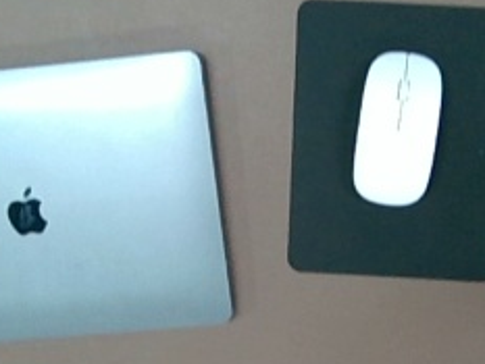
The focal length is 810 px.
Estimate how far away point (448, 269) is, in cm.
64.0
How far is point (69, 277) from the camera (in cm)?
63.9
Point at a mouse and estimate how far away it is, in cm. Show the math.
Pixel: (402, 90)
Edges: (387, 204), (409, 53)
Span in the image = √((409 − 387)² + (204 − 53)²) = 153 px
True span ≈ 11.2 cm
Distance from the camera = focal length × true span / span in the image = 810 × 11.2 / 153 = 59.3 cm
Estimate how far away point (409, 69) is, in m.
0.588
